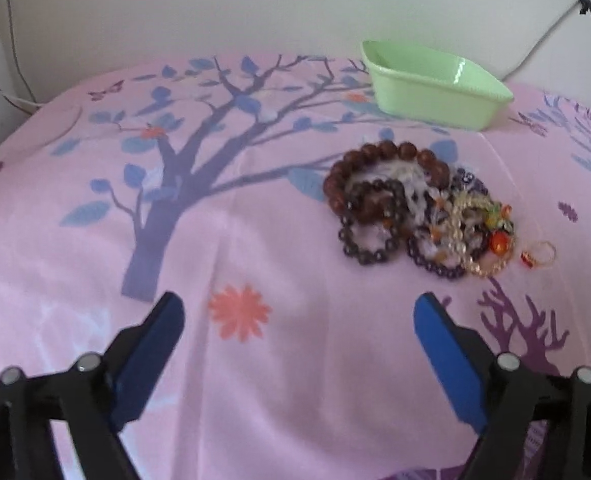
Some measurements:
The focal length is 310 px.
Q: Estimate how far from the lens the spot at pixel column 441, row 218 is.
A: 18.4 centimetres
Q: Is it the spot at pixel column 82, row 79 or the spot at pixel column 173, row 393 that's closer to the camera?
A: the spot at pixel column 173, row 393
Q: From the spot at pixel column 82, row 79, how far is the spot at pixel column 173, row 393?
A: 54.3 centimetres
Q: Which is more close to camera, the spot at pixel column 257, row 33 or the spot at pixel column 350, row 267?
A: the spot at pixel column 350, row 267
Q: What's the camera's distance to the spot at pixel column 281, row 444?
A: 11.6 centimetres
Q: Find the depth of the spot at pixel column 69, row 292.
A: 15.6 centimetres
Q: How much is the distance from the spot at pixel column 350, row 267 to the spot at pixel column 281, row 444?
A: 10.3 centimetres
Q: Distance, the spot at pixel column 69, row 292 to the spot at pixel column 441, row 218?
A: 23.8 centimetres
